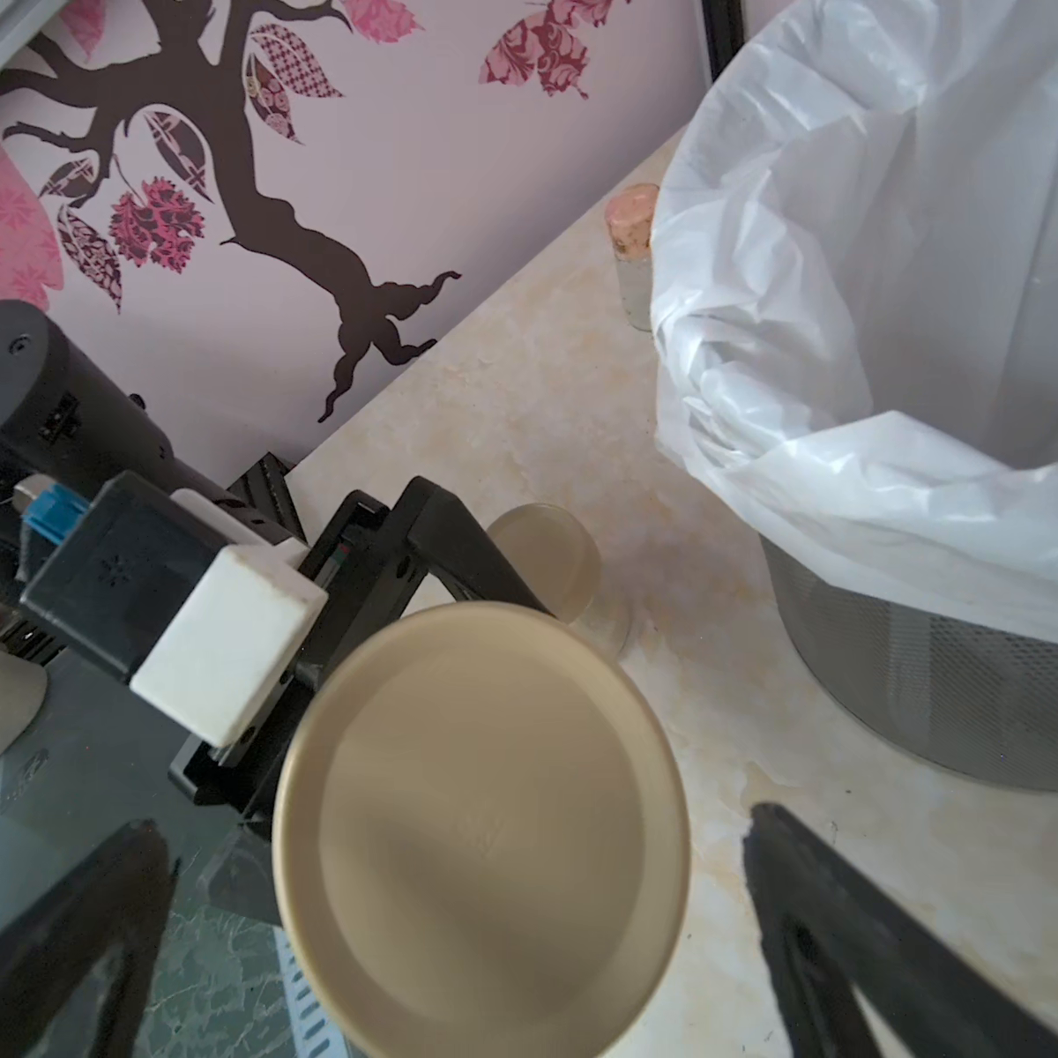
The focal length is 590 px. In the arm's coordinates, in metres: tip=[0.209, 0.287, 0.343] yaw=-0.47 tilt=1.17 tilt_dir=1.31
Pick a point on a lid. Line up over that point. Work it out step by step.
Lid: at (483, 825)
Going straight down, the gripper lands at: (515, 871)
Offset right in the picture ≈ -0.005 m
Offset up in the picture ≈ 0.007 m
Picture right, in the arm's axes = (cos(yaw), sin(yaw)) = (cos(-0.47), sin(-0.47)) = (0.892, -0.453)
Picture up, in the arm's axes = (-sin(yaw), cos(yaw)) = (0.453, 0.892)
Move = offset right × picture right + offset up × picture up = -0.005 × (0.892, -0.453) + 0.007 × (0.453, 0.892) = (-0.001, 0.009) m
Target = tip + move = (0.209, 0.287) + (-0.001, 0.009) = (0.208, 0.296) m
Length of the move = √((-0.001)² + 0.009²) = 0.009 m
Already lined up (within 0.02 m)? 0.009 < 0.02, so yes
